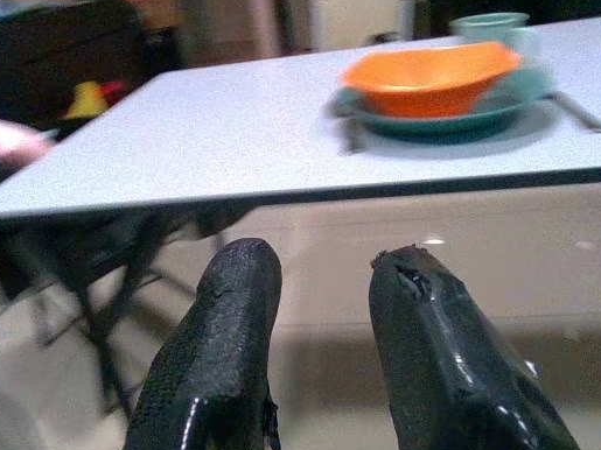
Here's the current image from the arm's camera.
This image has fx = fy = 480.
depth from camera for pixel <250, 378>
(in centimeters) Answer: 6.2 centimeters
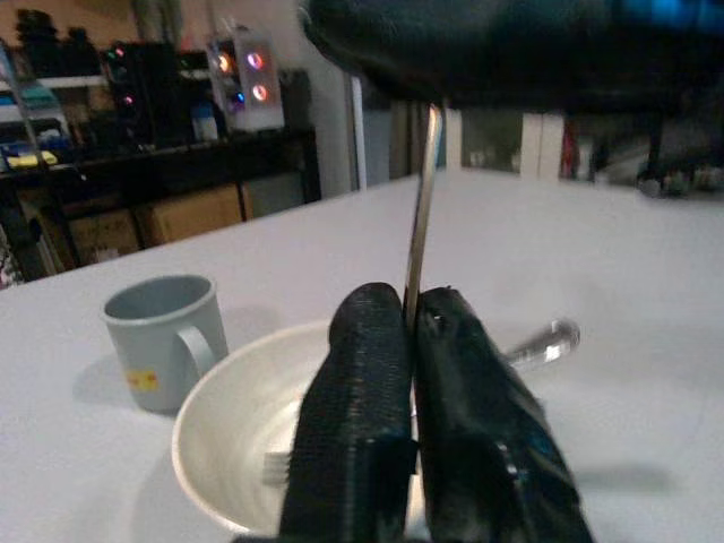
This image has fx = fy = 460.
depth from camera for pixel <322, 381>
(in centimeters) Answer: 6.8 centimeters
